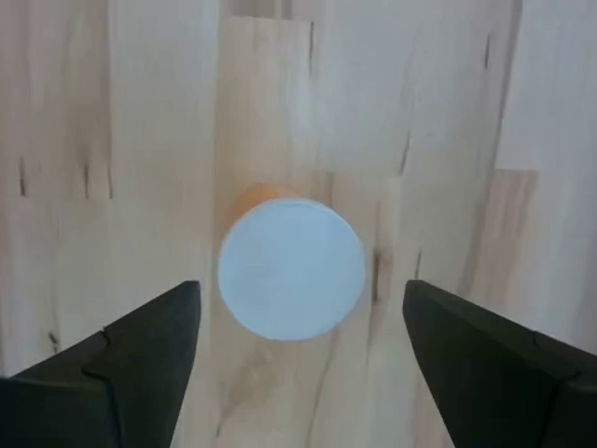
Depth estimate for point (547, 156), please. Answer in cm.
20.2 cm.
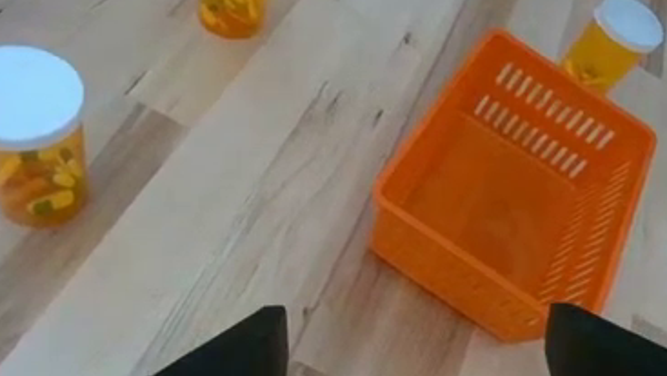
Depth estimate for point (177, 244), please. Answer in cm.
27.6 cm.
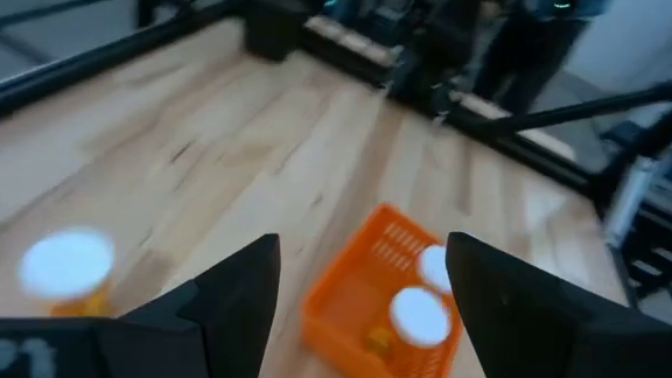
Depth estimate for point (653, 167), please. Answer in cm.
60.2 cm.
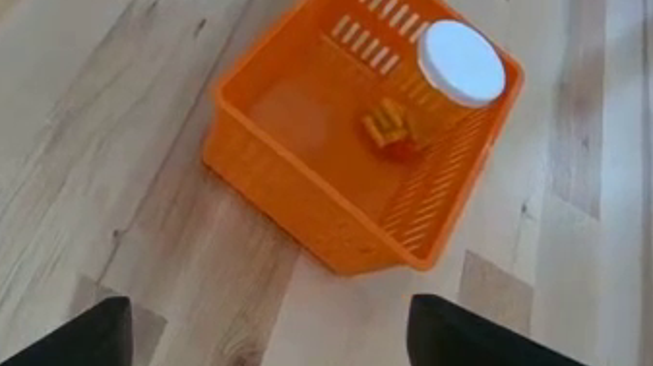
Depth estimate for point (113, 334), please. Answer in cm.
8.6 cm.
